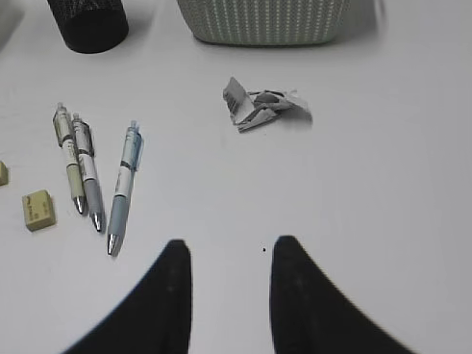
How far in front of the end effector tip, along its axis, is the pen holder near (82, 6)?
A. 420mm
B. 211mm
A

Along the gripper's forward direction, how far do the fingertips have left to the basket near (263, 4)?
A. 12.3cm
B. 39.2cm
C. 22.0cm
B

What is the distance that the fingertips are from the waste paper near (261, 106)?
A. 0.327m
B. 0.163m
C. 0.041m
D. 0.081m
A

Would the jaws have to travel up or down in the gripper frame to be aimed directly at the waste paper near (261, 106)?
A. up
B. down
B

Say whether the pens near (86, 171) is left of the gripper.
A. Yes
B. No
A

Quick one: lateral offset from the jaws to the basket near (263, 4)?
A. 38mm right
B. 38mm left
A

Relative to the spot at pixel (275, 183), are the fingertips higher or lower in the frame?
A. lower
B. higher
A

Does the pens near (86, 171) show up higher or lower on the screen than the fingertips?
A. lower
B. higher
B

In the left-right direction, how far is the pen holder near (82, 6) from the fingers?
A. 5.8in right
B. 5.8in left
B

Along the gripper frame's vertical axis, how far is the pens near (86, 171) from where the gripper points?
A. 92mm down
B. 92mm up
A

